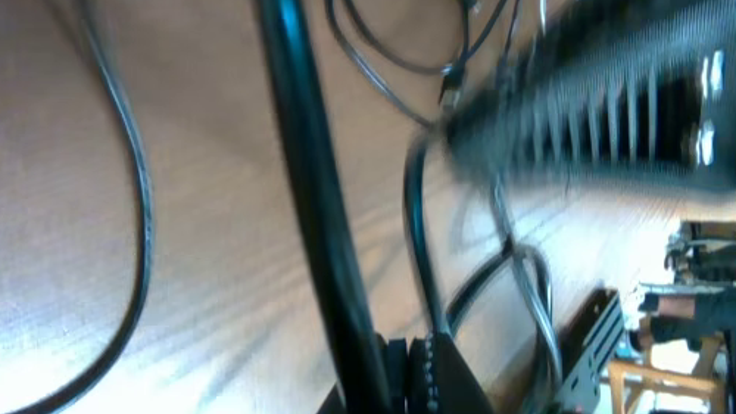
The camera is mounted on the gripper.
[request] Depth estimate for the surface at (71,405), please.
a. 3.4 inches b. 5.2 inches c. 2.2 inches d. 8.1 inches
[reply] d
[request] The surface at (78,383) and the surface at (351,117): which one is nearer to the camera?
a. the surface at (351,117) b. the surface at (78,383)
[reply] b
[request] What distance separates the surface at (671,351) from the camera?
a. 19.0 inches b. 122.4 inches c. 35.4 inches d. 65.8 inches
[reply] d
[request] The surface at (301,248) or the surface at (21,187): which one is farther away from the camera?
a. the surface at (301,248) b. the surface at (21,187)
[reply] a
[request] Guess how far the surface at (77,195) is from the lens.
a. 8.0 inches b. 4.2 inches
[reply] a
